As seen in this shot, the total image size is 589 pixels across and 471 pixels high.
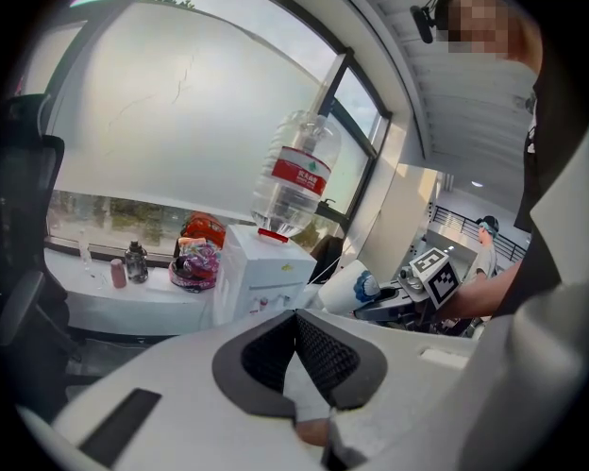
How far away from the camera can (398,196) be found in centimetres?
121.6

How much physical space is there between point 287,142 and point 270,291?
506 millimetres

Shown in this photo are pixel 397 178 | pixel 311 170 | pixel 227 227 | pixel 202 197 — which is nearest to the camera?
pixel 311 170

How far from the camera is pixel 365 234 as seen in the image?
4.693 feet

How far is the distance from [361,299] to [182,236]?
2.955ft

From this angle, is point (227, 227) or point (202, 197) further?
point (202, 197)

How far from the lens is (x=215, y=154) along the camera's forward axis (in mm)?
717

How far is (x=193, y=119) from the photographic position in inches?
22.07

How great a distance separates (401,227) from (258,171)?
134.2 centimetres

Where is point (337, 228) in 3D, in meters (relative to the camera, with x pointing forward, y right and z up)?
(1.677, 0.519, 0.080)

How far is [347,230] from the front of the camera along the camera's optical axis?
5.245ft

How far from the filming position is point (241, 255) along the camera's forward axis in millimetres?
415

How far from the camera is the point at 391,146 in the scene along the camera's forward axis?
1301 mm

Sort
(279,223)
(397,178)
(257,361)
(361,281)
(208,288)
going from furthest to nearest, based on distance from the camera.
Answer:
(397,178), (208,288), (279,223), (361,281), (257,361)

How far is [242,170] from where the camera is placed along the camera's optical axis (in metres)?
0.840

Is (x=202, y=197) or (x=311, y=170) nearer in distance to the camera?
(x=311, y=170)

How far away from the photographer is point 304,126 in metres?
0.386

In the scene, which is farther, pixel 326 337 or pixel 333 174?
pixel 333 174

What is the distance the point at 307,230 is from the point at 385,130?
1579 mm

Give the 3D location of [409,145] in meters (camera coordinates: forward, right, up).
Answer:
(1.294, 1.404, 1.109)

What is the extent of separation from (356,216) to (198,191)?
1512 millimetres

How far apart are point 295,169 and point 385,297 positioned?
406 mm

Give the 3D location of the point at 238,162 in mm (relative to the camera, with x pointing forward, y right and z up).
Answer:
(809, -353, 458)
